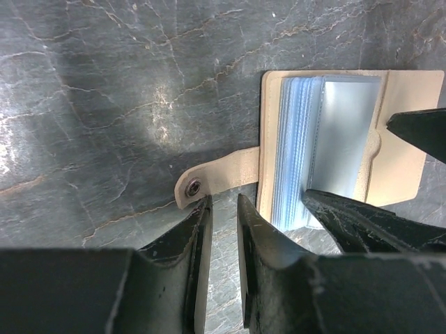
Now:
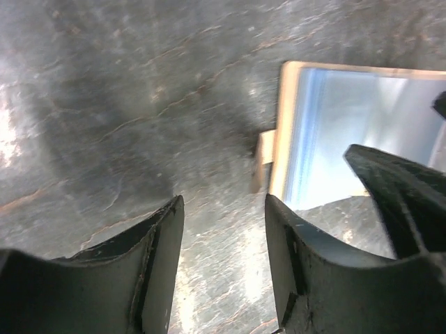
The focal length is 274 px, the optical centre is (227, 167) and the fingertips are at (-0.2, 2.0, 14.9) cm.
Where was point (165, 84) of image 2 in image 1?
[183, 67]
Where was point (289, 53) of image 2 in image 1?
[310, 44]
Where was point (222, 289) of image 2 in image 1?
[230, 295]
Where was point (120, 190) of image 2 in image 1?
[128, 181]
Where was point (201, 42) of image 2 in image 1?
[222, 25]
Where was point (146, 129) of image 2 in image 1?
[160, 114]
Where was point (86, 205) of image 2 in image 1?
[90, 196]
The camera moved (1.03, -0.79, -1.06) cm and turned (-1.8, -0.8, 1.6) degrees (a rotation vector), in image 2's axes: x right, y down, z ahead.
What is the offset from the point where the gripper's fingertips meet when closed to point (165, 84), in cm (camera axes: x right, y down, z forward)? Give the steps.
In image 1: (183, 67)
Lens distortion: small
Corrected for the turn = (183, 67) rotated by (1.8, 0.8, -1.6) degrees = (183, 59)
Parallax in y = 59 - 84 = -25 px
Pixels from centre = 59 - 167 = -108 px
Depth = (focal length × move down - pixels from centre × move ahead) / parallax = (274 × (-0.79) - (-108) × (-1.06)) / (-25) = (-216.46 - 114.48) / (-25) = -330.94 / (-25) = 13.2 cm
Right of the camera = (x - centre x) × depth / focal length = (165 - 227) × 13.2 / 274 = -3.0 cm
Down from the camera = (y - centre y) × depth / focal length = (84 - 167) × 13.2 / 274 = -4.0 cm
Offset = (right, down, depth) - fingertips = (-3.0, -4.0, 13.2) - (-0.2, 2.0, 14.9) = (-2.8, -6.0, -1.7) cm
Is that point where the fingertips would close? no
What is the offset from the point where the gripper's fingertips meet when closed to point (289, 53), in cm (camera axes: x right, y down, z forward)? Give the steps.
In image 1: (310, 44)
Lens distortion: small
Corrected for the turn = (310, 44) rotated by (1.8, 0.8, -1.6) degrees = (312, 31)
Parallax in x = 312 - 289 = 23 px
Pixels from centre = 312 - 227 = 85 px
Depth = (focal length × move right - pixels from centre × move ahead) / parallax = (274 × 1.03 - 85 × (-1.06)) / 23 = (282.22 - (-90.1)) / 23 = 372.32 / 23 = 16.2 cm
Right of the camera = (x - centre x) × depth / focal length = (289 - 227) × 16.2 / 274 = 3.7 cm
Down from the camera = (y - centre y) × depth / focal length = (53 - 167) × 16.2 / 274 = -6.7 cm
Offset = (right, down, depth) - fingertips = (3.7, -6.7, 16.2) - (-0.2, 2.0, 14.9) = (3.9, -8.7, 1.3) cm
Is that point where the fingertips would close? no
